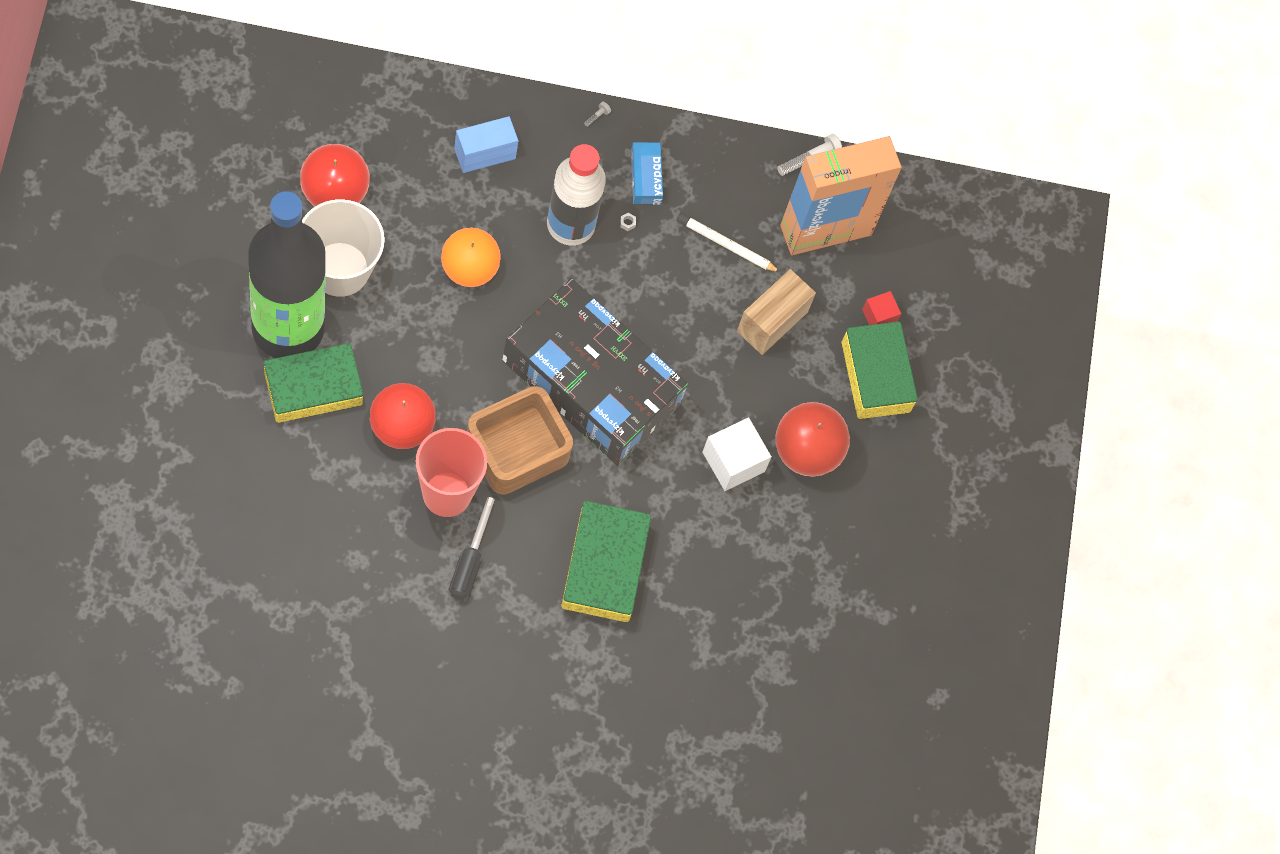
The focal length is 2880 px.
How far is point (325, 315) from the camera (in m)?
3.03
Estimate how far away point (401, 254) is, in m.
3.07
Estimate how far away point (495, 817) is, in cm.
286.5
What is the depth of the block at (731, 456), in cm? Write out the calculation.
Real size ≈ 5.9 cm
Opposite edges: (711, 467), (762, 441)
Apparent size = √((762 - 711)² + (467 - 441)²) = 57 px
Distance = focal length × real size / apparent size = 2880 × 5.9 / 57 = 298.1 cm
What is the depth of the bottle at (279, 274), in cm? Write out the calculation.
Real size ≈ 7.3 cm
Opposite edges: (249, 274), (324, 274)
Apparent size = 324 - 249 = 75 px
Distance = focal length × real size / apparent size = 2880 × 7.3 / 75 = 280.3 cm
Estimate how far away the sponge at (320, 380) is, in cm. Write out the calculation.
Real size ≈ 9.2 cm
Opposite edges: (269, 391), (357, 373)
Apparent size = √((357 - 269)² + (391 - 373)²) = 90 px
Distance = focal length × real size / apparent size = 2880 × 9.2 / 90 = 294.4 cm
